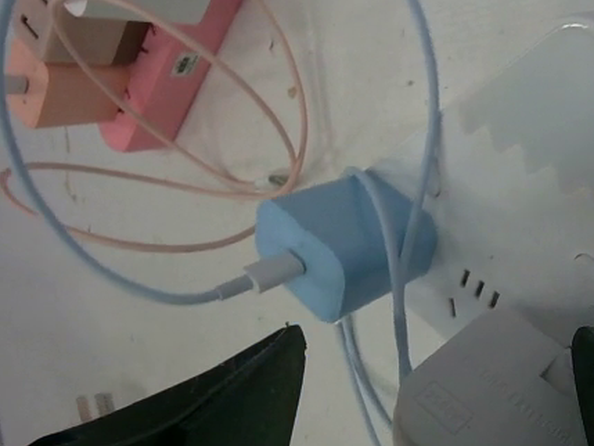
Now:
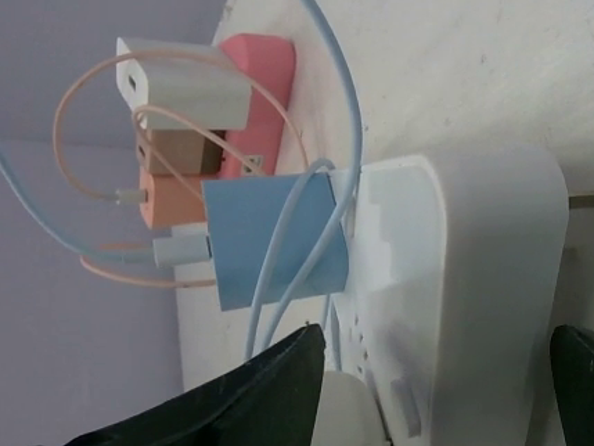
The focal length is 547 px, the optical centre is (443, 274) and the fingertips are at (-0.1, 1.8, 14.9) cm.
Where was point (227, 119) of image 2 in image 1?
[185, 11]
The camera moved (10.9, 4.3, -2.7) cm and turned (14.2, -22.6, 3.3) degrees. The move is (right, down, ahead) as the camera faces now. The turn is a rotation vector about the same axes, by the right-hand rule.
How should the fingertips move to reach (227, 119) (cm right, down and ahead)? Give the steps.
Same point in image 1: (185, 11)
Lens distortion: small
With the camera's turn undone = (185, 11) rotated by (-14.2, 22.6, -3.3) degrees = (419, 187)
Disparity in x = 419 − 227 = 192 px
Pixels from centre = 419 − 443 = -24 px
Depth = (focal length × move right − pixels from centre × move ahead) / disparity = (547 × 10.9 − (-24) × (-2.7)) / 192 = (5962.3 − 64.8) / 192 = 5897.5 / 192 = 30.7 cm
Right of the camera = (x − centre x) × depth / focal length = (227 − 443) × 30.7 / 547 = -12.1 cm
Down from the camera = (y − centre y) × depth / focal length = (119 − 274) × 30.7 / 547 = -8.7 cm
Offset = (right, down, depth) − fingertips = (-12.1, -8.7, 30.7) − (-0.1, 1.8, 14.9) = (-12.0, -10.5, 15.8) cm
Between the fingers? no
